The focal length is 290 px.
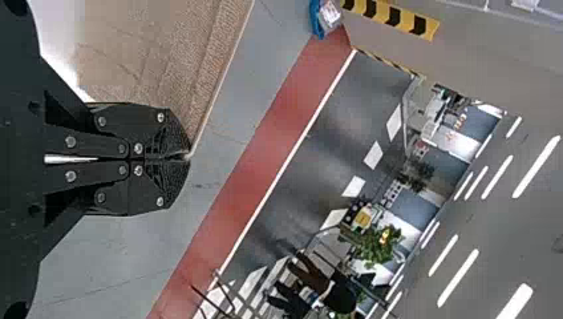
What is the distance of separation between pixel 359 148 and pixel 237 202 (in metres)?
3.473

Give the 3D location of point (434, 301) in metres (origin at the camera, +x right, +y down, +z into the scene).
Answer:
(3.043, 2.912, 5.831)

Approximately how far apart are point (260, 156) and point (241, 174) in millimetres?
252

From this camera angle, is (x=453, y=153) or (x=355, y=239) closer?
(x=355, y=239)

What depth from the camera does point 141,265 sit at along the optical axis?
206.9 cm

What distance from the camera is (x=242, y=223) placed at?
311.0cm

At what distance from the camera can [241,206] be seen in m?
2.867

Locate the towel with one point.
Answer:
(153, 53)

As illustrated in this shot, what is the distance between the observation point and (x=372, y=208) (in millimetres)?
9024

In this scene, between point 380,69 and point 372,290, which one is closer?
point 380,69

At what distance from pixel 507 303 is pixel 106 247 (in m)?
4.029

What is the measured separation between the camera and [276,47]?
6.521ft

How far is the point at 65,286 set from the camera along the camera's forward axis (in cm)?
161.4

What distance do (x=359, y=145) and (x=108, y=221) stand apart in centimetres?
458.0

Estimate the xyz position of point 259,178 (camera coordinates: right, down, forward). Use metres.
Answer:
(-0.258, 0.202, 2.856)

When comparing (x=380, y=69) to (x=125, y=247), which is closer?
(x=125, y=247)

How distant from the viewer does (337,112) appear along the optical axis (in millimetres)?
3630

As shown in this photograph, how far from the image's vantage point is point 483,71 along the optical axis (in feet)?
6.522
